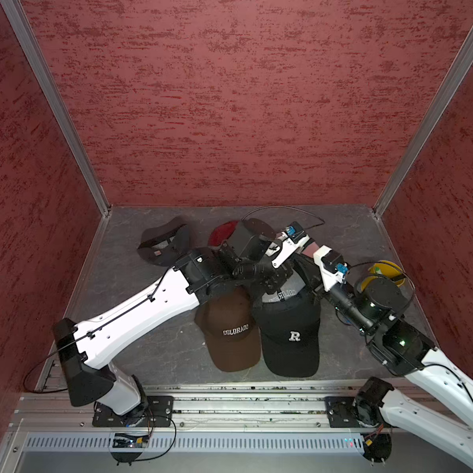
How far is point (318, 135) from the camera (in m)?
0.997
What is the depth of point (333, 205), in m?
1.248
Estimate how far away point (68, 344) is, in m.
0.404
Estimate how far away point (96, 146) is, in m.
1.039
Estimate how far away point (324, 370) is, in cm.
82.8
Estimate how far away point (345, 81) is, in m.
0.858
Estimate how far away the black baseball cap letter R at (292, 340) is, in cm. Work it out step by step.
Edge pixels: (263, 340), (321, 340)
True span ≈ 18.0 cm
Apparent span = 321 − 263 = 58 px
Focal length ≈ 290 px
Distance = focal length × true span ÷ apparent span = 290 × 18.0 ÷ 58 = 90.0 cm
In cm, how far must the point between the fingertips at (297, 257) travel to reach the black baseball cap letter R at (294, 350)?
34.9
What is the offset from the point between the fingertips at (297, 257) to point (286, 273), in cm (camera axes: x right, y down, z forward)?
-4.5, 2.4, -9.7
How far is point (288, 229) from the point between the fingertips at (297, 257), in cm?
14.9
